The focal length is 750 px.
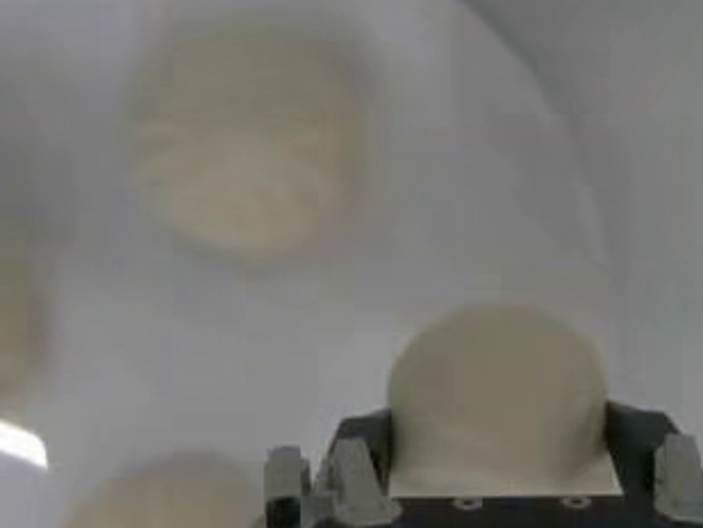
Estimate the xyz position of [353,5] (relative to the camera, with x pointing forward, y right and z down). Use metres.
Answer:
(0.261, 0.002, -0.089)

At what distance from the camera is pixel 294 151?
0.27m

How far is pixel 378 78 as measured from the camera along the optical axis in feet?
0.88

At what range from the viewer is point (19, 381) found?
0.870 ft

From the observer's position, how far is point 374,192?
10.91 inches

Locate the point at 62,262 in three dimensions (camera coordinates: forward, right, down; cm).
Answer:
(26.4, -9.4, -0.1)

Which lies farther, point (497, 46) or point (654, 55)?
point (654, 55)

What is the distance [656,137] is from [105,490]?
249mm

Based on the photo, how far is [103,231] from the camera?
266 millimetres

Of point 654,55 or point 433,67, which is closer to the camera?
point 433,67

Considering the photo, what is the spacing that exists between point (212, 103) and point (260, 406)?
0.11m

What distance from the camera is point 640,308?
0.30 m

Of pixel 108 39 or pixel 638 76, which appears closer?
pixel 108 39

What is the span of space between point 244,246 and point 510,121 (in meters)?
0.10

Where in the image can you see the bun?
(497, 399)

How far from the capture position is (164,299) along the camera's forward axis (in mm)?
271

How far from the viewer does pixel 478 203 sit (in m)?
0.28

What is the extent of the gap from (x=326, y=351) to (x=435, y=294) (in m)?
0.05
